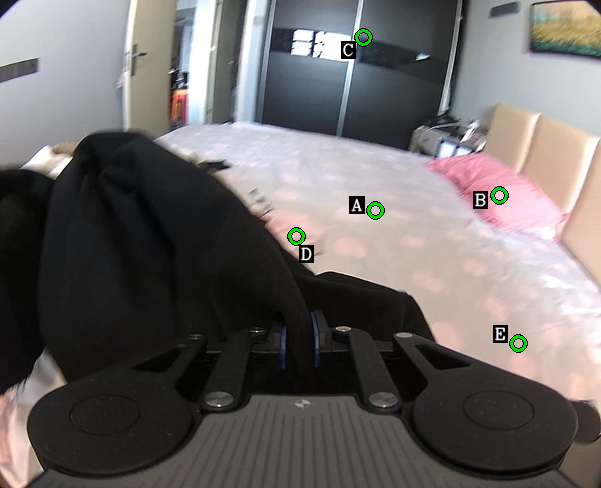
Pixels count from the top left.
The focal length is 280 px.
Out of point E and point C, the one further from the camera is point C.
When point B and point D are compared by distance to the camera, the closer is point D.
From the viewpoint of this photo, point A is 0.75 m away.
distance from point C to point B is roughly 1.78 m
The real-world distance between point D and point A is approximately 0.33 m.
